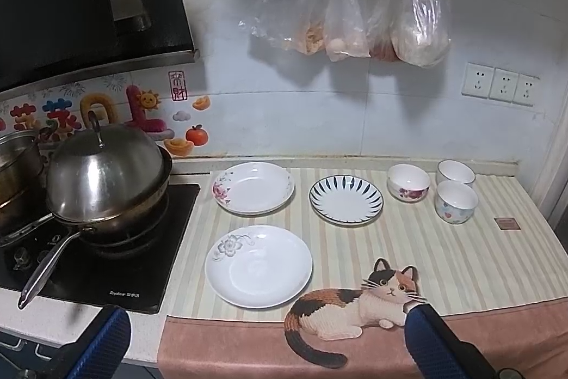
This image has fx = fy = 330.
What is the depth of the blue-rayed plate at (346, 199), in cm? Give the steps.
Physical size ≈ 18.2 cm
Edges: (309, 200), (383, 200)
Size in pixels = 383 - 309 = 74 px
Distance = focal length * physical size / size in pixels = 330 * 18.2 / 74 = 81.2 cm
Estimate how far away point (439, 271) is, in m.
0.616
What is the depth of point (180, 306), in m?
0.597
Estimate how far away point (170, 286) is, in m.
0.634
